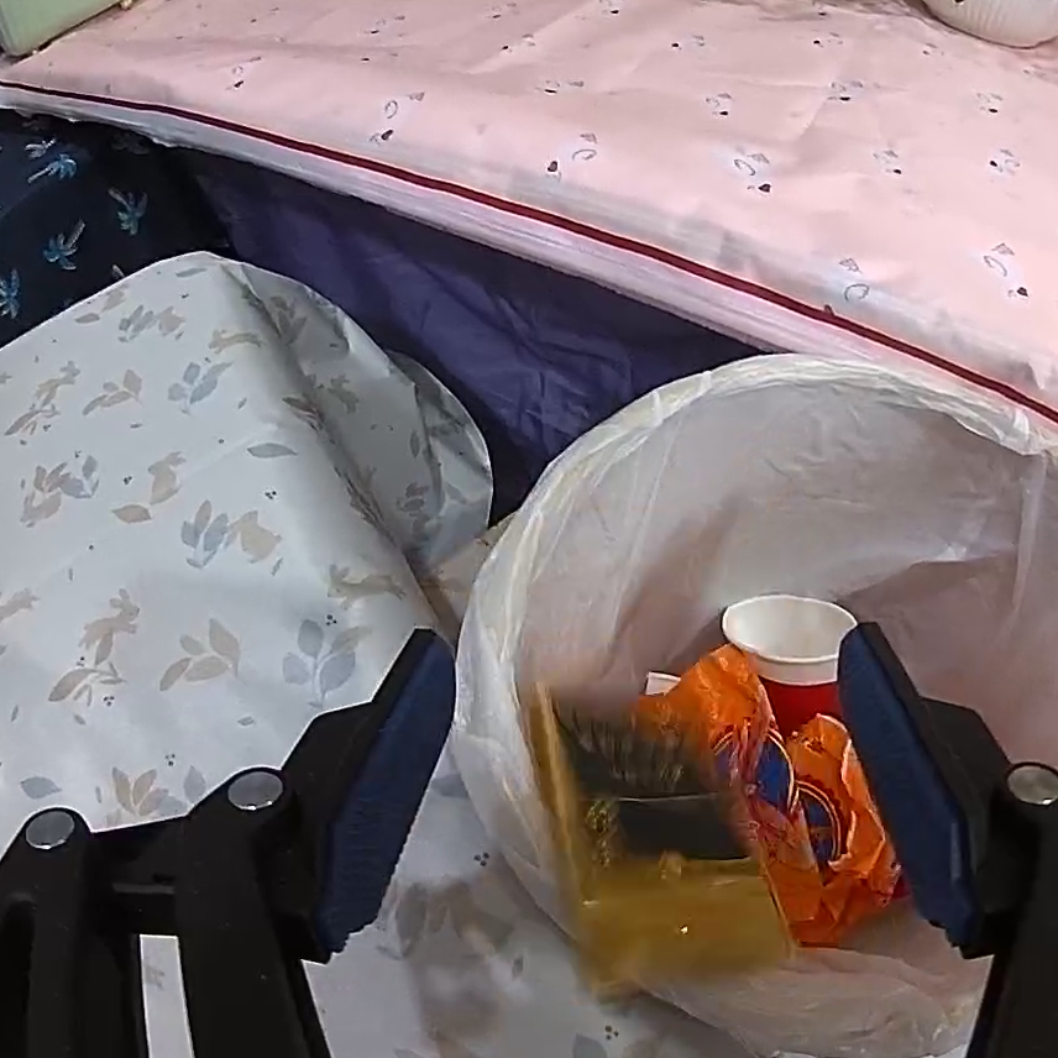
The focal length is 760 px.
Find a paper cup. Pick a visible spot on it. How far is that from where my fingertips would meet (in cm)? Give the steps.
Where the fingertips would meet: pixel (640, 635), depth ≈ 13.1 cm
Paper cup: pixel (794, 635), depth ≈ 37.8 cm
Ahead = object depth - fingertip depth = 37.8 - 13.1 = 24.7 cm
Right of the fingertips ≈ 7.9 cm
Down from the fingertips ≈ 6.8 cm
Distance = √(ahead² + right² + down²) = √(24.7² + 7.9² + 6.8²) = 26.8 cm
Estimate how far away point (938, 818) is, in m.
0.073
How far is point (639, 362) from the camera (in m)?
0.639
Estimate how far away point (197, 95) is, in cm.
40.3
